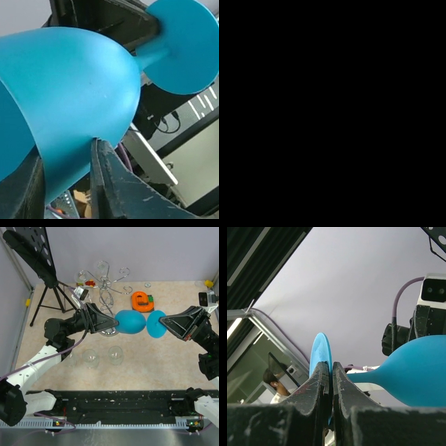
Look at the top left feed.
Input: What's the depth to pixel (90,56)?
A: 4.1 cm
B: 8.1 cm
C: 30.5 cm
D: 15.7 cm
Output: D
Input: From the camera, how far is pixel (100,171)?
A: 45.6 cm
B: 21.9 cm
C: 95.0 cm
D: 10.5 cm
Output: D
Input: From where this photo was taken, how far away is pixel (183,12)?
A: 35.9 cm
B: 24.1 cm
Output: B
